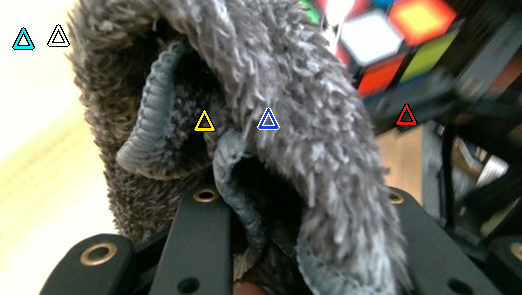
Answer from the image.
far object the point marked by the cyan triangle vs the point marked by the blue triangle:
the point marked by the cyan triangle
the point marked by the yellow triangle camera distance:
8.1 cm
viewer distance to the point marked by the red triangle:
15.7 cm
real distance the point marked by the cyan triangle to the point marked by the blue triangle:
28.3 cm
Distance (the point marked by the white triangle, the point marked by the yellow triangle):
25.9 cm
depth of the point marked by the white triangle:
25.7 cm
